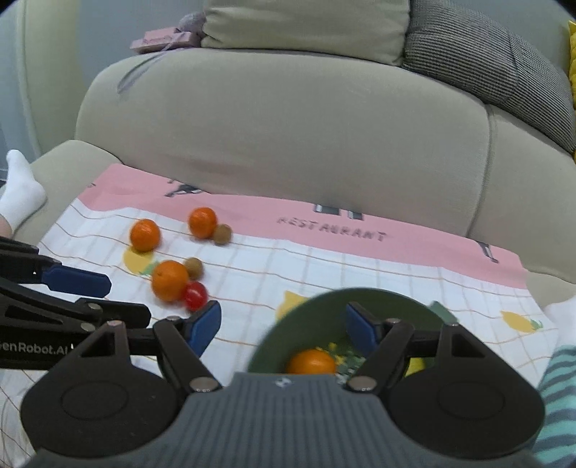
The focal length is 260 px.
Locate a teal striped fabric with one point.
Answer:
(558, 396)

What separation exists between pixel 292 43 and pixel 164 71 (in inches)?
10.71

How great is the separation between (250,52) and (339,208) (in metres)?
0.352

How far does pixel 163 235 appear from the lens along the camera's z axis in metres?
0.378

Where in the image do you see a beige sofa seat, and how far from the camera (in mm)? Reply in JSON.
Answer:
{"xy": [288, 126], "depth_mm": 439}

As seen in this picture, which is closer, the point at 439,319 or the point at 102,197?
the point at 439,319

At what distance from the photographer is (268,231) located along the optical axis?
40.2 centimetres

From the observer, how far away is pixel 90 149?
0.509 meters

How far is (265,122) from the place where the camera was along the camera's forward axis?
17.44 inches

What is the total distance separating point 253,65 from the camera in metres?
0.422

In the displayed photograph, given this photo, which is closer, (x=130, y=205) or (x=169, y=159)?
(x=130, y=205)

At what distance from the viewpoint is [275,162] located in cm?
46.3

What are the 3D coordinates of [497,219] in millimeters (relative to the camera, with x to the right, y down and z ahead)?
(420, -44, 411)

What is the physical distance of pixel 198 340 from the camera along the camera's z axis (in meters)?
0.103

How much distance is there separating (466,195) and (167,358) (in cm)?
52.2

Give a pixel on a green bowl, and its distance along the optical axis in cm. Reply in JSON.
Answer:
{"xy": [324, 306], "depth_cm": 22.1}

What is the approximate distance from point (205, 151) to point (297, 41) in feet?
0.916

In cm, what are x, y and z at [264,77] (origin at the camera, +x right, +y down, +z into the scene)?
(-3.8, -29.5, 42.2)

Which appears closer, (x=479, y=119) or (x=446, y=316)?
(x=446, y=316)

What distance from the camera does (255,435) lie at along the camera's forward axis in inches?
1.43
